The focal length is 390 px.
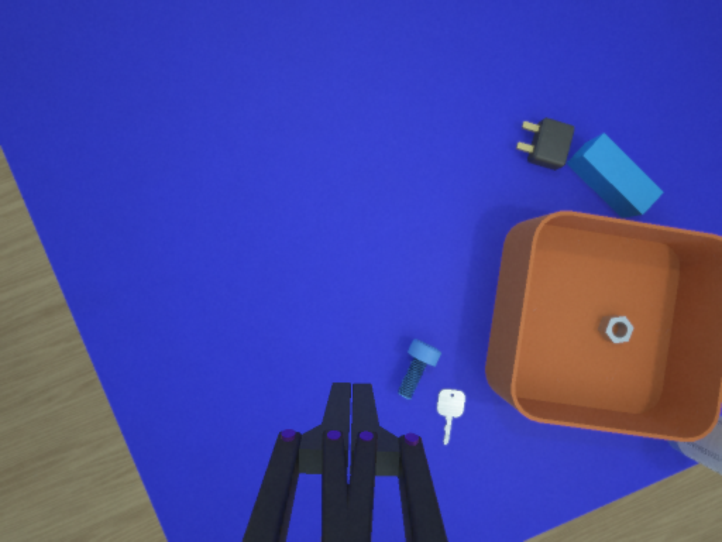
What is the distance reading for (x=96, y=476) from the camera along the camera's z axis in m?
1.187

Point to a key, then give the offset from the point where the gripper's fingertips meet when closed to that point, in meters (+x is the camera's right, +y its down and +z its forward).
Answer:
(450, 407), offset (0.097, 0.088, 0.237)

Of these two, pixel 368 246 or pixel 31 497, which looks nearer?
pixel 368 246

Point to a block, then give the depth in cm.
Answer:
[614,177], 38.8 cm

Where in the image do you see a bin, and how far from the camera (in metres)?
(573, 306), 0.413 metres

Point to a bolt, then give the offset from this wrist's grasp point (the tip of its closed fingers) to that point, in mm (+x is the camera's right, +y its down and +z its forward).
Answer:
(418, 366), offset (60, 41, 216)

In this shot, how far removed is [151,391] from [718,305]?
555 millimetres

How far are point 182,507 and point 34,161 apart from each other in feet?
1.235

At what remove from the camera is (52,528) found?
118.2 cm

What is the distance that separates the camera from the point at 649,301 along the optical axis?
16.42 inches

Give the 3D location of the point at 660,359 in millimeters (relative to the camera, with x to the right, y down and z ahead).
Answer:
(318, 94, 418)

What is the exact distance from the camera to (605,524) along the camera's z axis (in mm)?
1258

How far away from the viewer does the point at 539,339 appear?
412mm

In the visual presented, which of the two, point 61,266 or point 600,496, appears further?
point 600,496

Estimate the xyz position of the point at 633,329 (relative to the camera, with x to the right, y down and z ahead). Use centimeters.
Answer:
(28.9, 6.2, 41.7)

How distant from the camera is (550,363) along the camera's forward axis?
16.25 inches

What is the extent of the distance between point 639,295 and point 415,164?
27.5 centimetres

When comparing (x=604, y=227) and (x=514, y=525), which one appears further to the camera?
(x=514, y=525)

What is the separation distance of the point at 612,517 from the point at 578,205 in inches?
52.42

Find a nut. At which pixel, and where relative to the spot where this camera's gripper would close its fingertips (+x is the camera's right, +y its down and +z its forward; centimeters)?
[621, 332], offset (27.5, 1.1, 23.9)

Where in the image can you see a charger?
(547,143)

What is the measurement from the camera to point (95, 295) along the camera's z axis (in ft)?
1.294

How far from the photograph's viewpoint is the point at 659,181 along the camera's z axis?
16.55 inches
